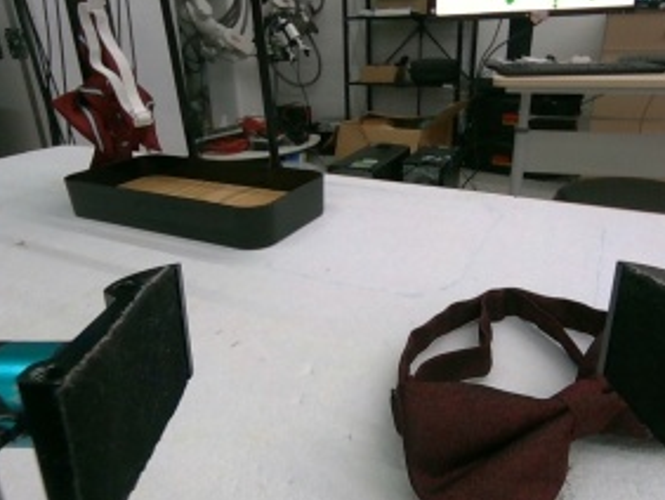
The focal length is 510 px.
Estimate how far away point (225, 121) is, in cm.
328.7
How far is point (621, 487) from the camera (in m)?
0.163
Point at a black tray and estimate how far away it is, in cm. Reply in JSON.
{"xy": [239, 227], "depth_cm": 33.8}
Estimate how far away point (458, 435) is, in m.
0.157
